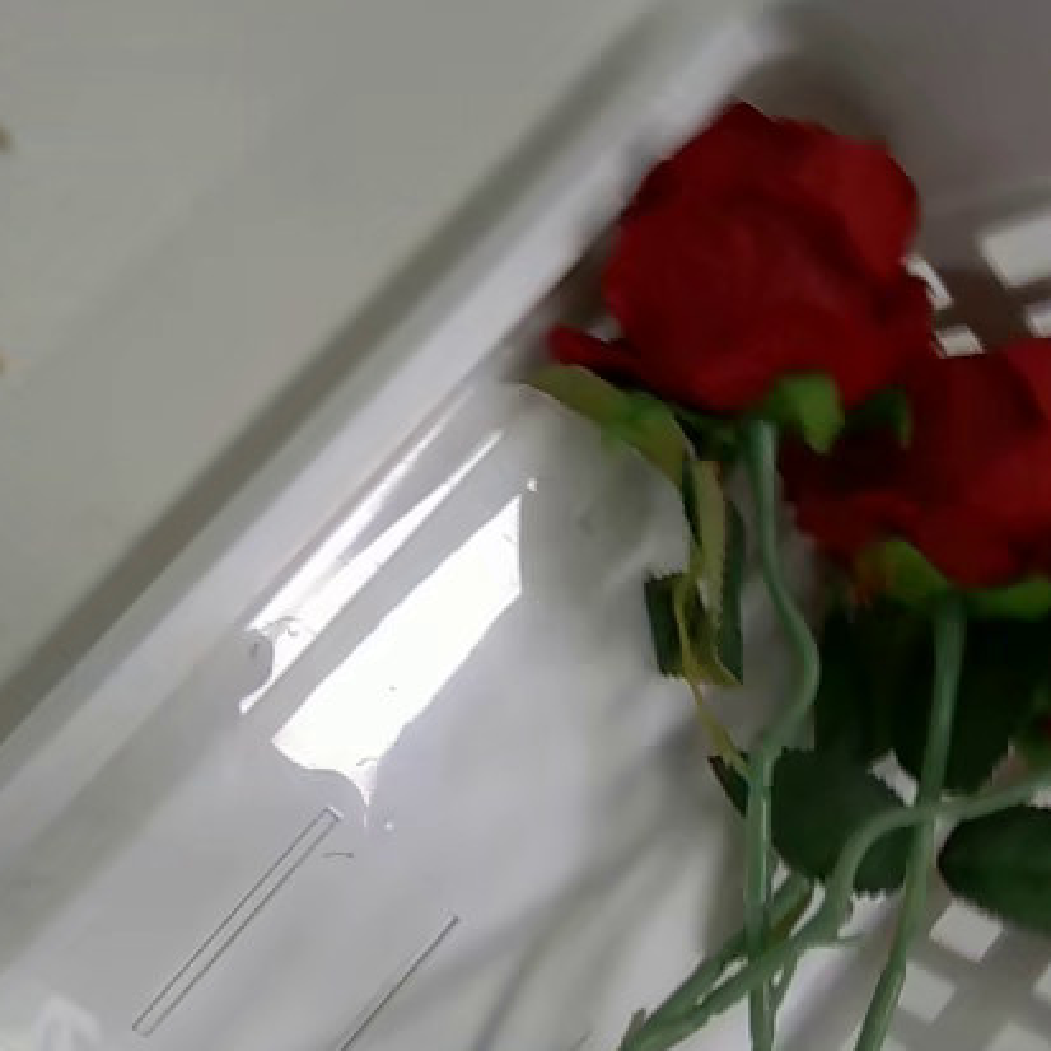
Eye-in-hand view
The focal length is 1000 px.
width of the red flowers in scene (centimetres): 6.7
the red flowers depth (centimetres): 20.8
